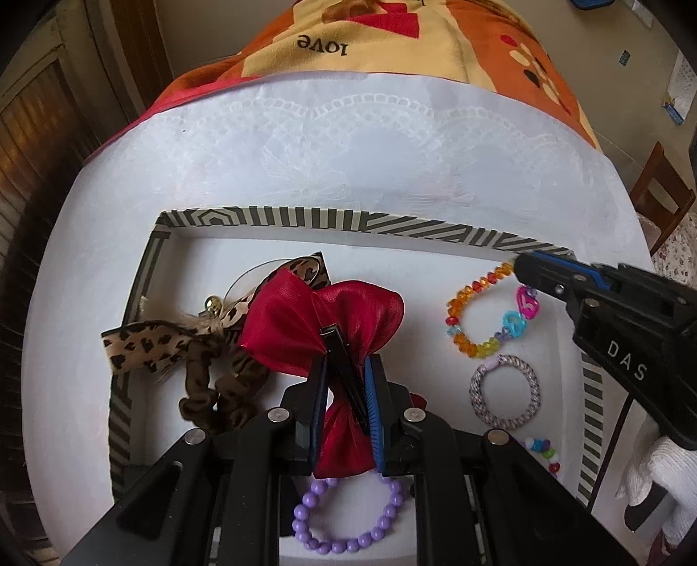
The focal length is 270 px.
> How much distance separates the camera from the shallow white tray at (303, 218) (inches)? Round it.
7 in
> How much distance separates the camera from the brown scrunchie at (210, 394) (inches)? Round it.
5 in
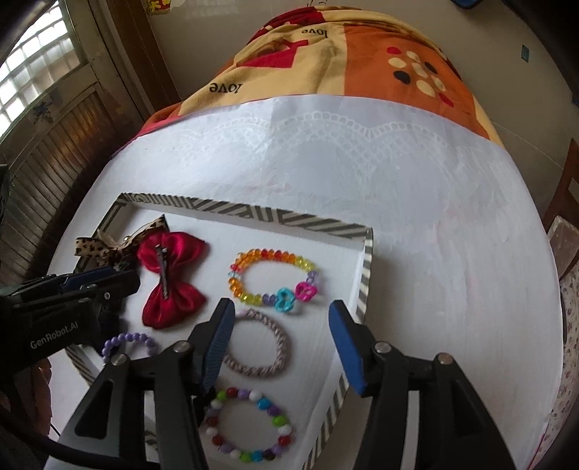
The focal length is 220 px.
> How much distance separates the camera from the spot at (462, 278) (inches)? Round it.
6 in
> How much distance separates the camera from the spot at (399, 264) (inches)? Round it.
7 in
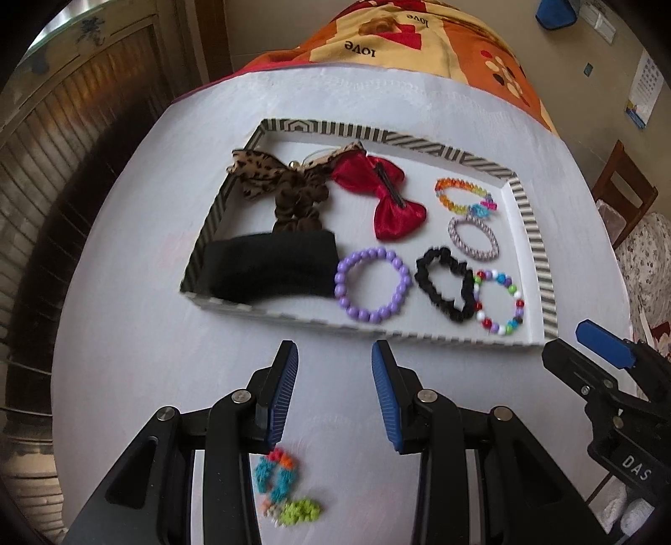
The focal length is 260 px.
> How much distance separates the camera from the tray at (531, 235) (inches)? Round it.
9 in
> How much distance separates the camera from the black scrunchie at (447, 285) (inches)? Round it.
9 in
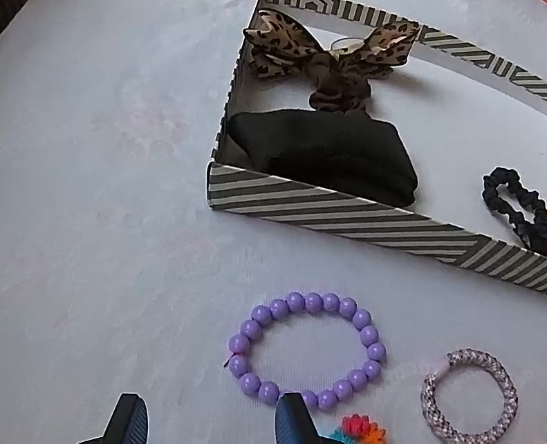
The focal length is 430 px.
> How much distance separates the camera from the spot at (39, 56) (inches)? Round it.
11 in
> How much distance separates the camera from the spot at (151, 218) (inches)? Round it.
9 in
